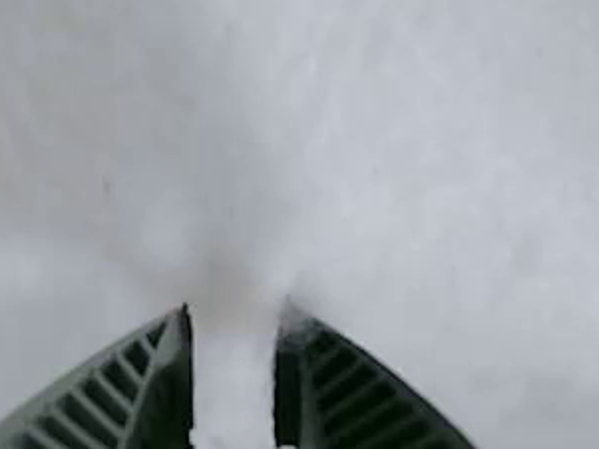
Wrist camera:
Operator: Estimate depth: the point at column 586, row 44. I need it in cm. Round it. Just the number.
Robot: 13
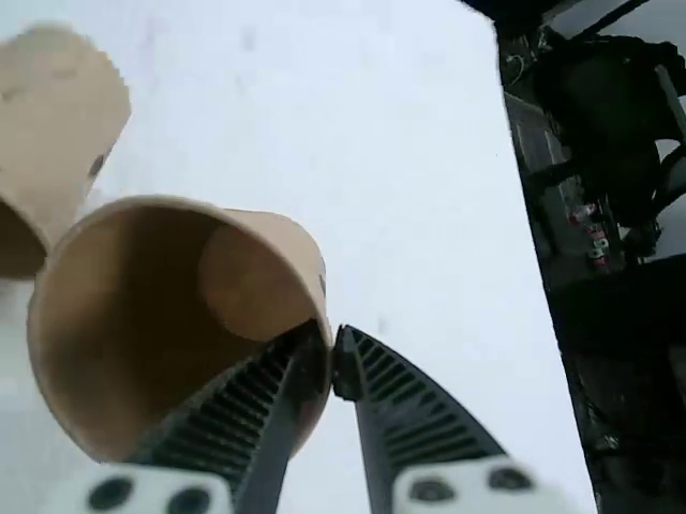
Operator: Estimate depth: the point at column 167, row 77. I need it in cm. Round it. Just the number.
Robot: 28
